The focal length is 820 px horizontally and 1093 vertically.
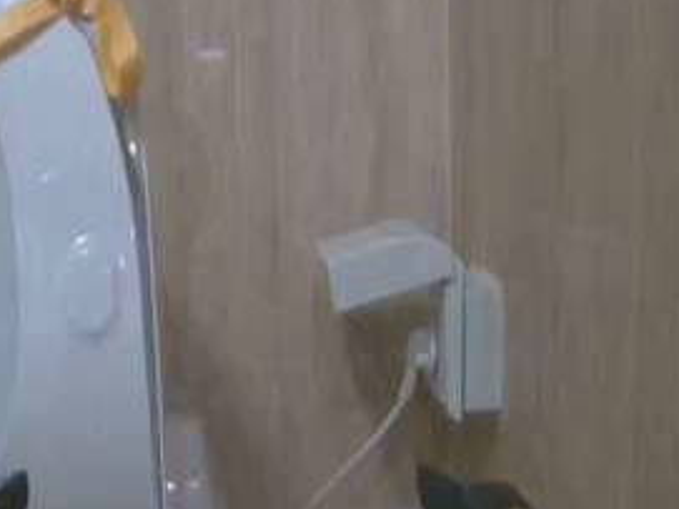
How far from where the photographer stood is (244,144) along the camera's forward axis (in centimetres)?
79.7

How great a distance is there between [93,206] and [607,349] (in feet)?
1.08

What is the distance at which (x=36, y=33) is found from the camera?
1.658 ft

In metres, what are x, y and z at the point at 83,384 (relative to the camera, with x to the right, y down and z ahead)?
(-0.145, 0.055, 0.444)

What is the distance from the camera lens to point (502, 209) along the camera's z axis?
2.362ft

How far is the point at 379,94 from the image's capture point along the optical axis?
2.653ft

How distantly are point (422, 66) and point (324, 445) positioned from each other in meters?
0.29

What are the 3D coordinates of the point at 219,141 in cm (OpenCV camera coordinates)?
(-12.1, -8.4, 79.5)

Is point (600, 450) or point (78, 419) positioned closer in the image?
point (78, 419)

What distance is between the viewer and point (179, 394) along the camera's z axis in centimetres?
80.7

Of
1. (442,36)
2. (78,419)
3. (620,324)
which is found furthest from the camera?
(442,36)

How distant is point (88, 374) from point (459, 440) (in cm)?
44.3

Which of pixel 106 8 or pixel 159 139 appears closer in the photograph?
pixel 106 8

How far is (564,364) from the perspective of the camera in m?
0.61

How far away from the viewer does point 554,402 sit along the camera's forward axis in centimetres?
62.9

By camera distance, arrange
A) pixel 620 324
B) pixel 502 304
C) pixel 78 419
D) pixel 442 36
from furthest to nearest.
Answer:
pixel 442 36
pixel 502 304
pixel 620 324
pixel 78 419

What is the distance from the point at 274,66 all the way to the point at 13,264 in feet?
1.10

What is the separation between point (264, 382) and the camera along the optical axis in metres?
0.80

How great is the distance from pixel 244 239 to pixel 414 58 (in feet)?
0.69

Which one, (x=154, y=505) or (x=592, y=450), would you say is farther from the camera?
(x=592, y=450)

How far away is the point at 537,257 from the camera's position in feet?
2.14

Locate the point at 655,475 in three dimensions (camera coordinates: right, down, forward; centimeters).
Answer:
(17.3, 9.3, 49.3)

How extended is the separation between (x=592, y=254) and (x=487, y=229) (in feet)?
0.62
